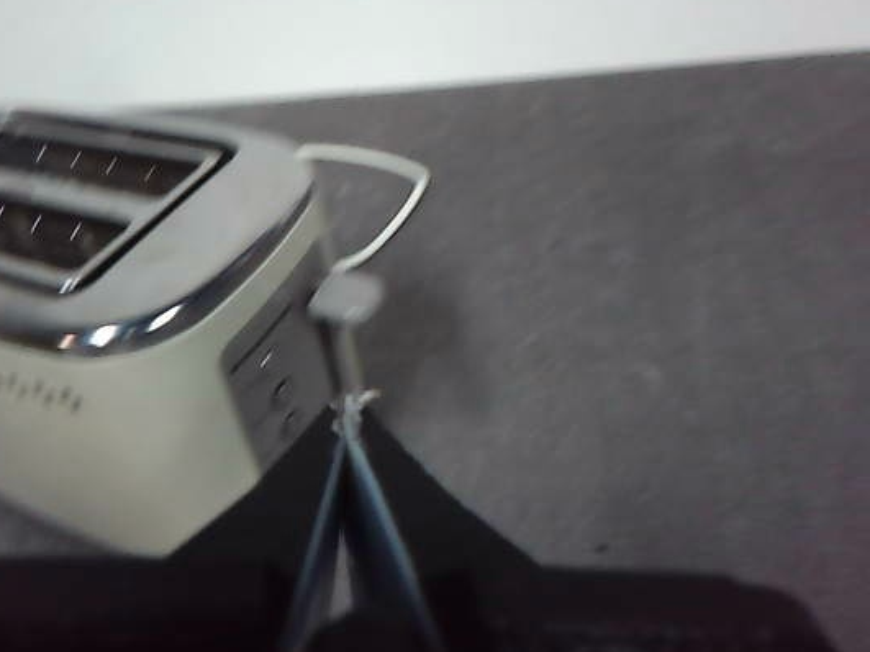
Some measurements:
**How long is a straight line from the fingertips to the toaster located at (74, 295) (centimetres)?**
17cm.

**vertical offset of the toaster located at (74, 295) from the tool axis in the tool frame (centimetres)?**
Down: 3cm.

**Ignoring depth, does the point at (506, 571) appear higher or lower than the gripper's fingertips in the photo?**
Lower.

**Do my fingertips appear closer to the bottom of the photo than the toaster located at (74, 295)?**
Yes.

